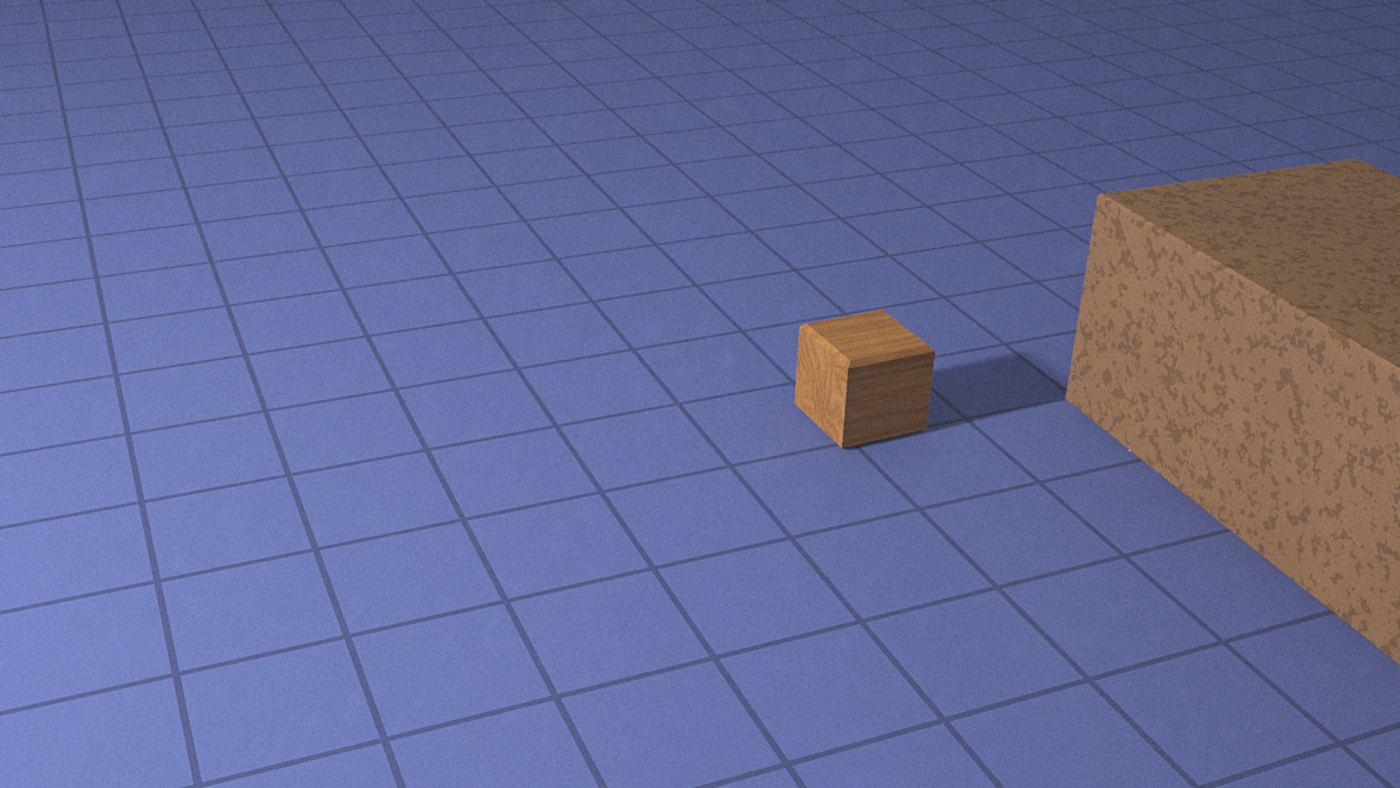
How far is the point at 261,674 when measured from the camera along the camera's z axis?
13.26 inches

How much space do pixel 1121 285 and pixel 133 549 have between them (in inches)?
10.47

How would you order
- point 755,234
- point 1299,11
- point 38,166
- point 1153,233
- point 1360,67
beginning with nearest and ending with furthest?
point 1153,233 < point 755,234 < point 38,166 < point 1360,67 < point 1299,11

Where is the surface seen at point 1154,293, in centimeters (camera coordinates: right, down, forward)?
(12.0, -2.7, 40.9)

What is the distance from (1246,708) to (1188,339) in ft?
0.343

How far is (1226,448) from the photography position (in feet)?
1.285

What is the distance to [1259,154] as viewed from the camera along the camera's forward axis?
653 mm

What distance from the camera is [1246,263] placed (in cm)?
38.4

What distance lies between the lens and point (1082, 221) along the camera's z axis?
0.581 meters

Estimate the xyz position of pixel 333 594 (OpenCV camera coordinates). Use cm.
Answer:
(-8.6, 4.7, 36.3)

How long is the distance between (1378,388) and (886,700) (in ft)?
0.423

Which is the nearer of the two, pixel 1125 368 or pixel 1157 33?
pixel 1125 368

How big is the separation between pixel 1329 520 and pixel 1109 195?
110 mm

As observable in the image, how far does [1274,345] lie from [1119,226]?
0.064 meters

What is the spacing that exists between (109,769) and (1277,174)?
1.121 feet

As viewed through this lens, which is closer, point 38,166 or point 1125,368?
point 1125,368

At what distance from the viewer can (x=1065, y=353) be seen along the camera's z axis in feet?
1.587

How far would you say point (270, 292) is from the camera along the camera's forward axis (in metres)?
0.508

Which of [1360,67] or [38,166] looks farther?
[1360,67]

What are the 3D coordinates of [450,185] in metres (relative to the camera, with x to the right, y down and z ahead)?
(-0.097, -0.081, 0.598)

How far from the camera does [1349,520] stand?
35.6cm

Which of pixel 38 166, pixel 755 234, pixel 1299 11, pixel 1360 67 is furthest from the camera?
pixel 1299 11

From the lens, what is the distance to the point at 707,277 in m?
0.528
